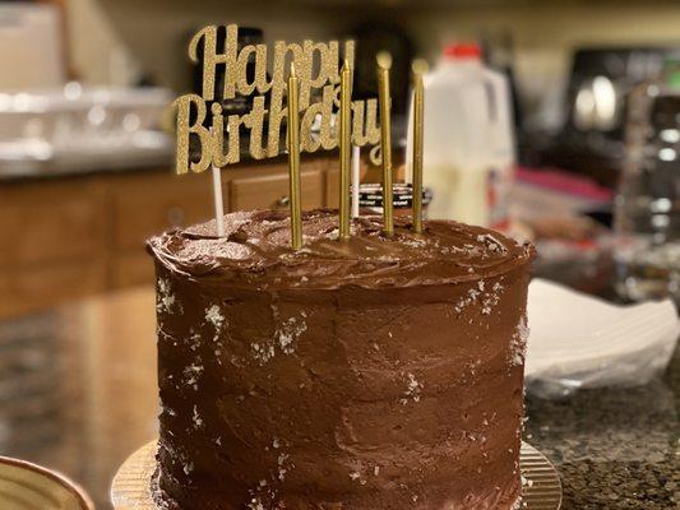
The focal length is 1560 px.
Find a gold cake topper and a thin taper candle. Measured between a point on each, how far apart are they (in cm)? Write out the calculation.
Gold cake topper: pixel (263, 111), depth ≈ 89.7 cm
Thin taper candle: pixel (295, 160), depth ≈ 86.6 cm
Difference in the image plane ≈ 3.5 cm
Depth difference = 89.7 − 86.6 = 3.1 cm
Straight-line distance = √(difference in the image plane² + depth difference²) = √(3.5² + 3.1²) = 4.7 cm
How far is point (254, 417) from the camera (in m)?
0.858
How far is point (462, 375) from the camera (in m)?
0.867
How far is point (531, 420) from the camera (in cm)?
113.8
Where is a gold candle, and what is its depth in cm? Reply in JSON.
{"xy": [385, 138], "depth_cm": 90.2}
